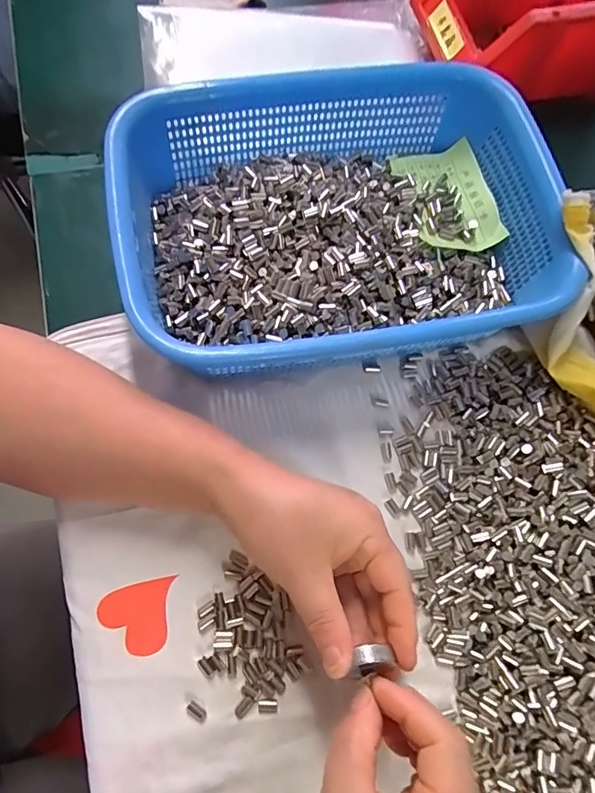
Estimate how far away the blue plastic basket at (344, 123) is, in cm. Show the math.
Edges: (112, 243), (564, 184)
Physical size ≈ 31.5 cm
Apparent size = √((564 − 112)² + (243 − 184)²) = 456 px
Focal length ≈ 470 px
Distance = focal length × physical size ÷ apparent size = 470 × 31.5 ÷ 456 = 32.5 cm
